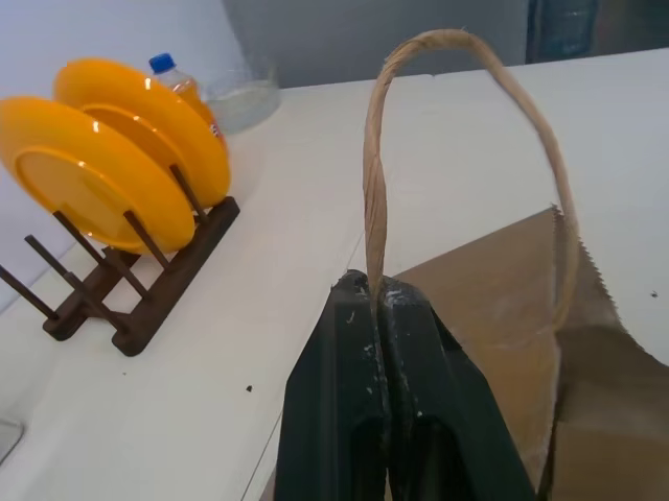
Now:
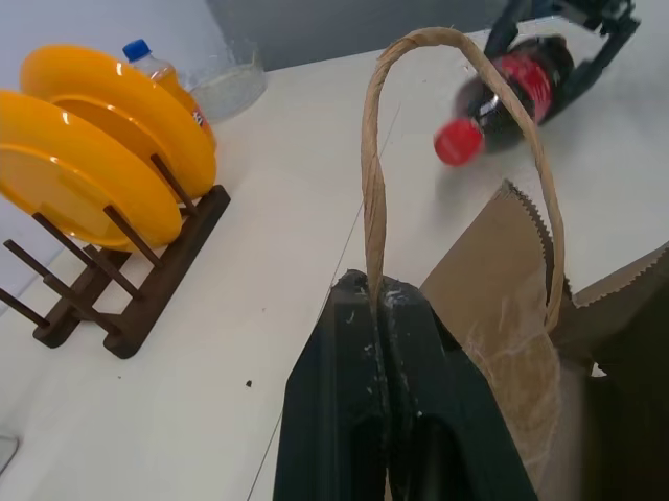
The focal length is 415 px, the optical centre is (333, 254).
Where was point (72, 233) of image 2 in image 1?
[90, 233]
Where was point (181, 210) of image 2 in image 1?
[194, 217]
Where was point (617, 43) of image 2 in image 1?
moved
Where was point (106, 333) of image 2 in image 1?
[114, 330]
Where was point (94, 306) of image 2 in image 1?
[104, 302]
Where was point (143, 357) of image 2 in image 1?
[148, 356]
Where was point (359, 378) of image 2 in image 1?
on the gripper
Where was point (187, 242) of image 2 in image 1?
[197, 248]
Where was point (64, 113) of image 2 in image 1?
[94, 121]
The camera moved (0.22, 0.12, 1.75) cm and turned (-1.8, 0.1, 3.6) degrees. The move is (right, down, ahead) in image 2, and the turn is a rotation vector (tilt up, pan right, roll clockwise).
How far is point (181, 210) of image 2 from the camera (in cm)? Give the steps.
Match in image 1: (194, 217)
Lens distortion: small
Corrected for the turn = (194, 217) rotated by (1.8, -0.1, -3.6) degrees = (190, 213)
Disparity in x = 190 - 181 = 9 px, too small to triangulate
Estimated depth: about 42.8 cm
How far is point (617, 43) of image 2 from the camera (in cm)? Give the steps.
Match in image 1: it moved, so can't triangulate
Estimated depth: about 28.1 cm
